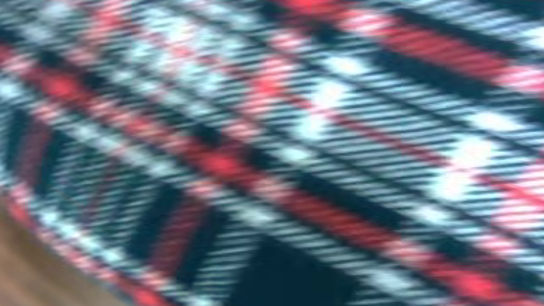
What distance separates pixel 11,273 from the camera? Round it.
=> Close to 23 cm.
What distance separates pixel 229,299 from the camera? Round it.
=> Close to 10 cm.
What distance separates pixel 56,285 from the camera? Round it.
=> Close to 22 cm.
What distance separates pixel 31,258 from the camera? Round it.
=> Close to 22 cm.
